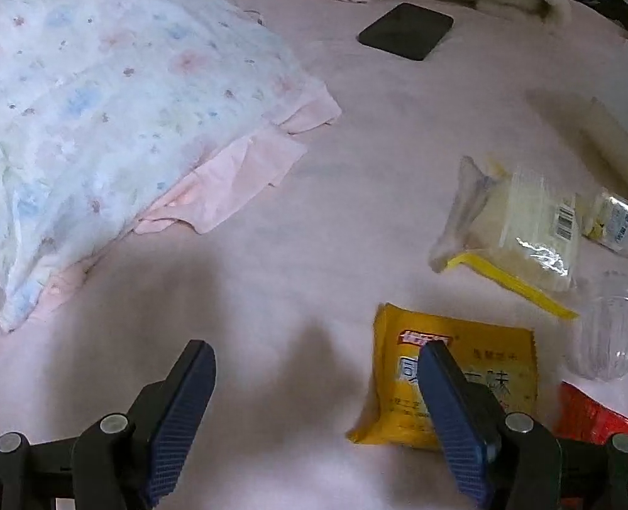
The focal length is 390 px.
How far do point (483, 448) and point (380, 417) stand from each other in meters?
0.107

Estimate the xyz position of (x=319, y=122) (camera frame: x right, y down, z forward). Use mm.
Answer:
(4, -107, 299)

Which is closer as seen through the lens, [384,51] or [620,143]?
[620,143]

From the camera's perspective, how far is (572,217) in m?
0.206

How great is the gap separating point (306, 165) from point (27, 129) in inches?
7.90

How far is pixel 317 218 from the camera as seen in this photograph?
0.245 m

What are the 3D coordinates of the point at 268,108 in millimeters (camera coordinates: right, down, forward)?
(-35, -111, 277)

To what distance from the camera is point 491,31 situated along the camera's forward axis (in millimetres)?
452

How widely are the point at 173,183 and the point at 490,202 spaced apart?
0.657ft

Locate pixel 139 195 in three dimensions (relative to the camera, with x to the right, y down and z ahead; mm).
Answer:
(-107, -37, 219)

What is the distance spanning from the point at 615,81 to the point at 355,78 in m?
0.247

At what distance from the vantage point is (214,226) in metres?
0.240

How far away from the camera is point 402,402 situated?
0.163 meters

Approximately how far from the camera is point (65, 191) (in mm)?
195

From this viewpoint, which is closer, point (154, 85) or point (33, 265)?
point (33, 265)

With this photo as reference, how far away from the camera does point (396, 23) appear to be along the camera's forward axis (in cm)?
42.2

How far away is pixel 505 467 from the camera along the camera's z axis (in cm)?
6.3

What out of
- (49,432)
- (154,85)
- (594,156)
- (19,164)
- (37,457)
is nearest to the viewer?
(37,457)

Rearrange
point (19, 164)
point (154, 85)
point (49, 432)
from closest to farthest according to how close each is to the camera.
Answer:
point (49, 432) → point (19, 164) → point (154, 85)

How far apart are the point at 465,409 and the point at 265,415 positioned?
122 mm

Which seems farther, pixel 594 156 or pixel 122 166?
pixel 594 156

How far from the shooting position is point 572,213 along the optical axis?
0.207 metres

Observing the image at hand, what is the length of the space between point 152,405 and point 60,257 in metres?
0.170
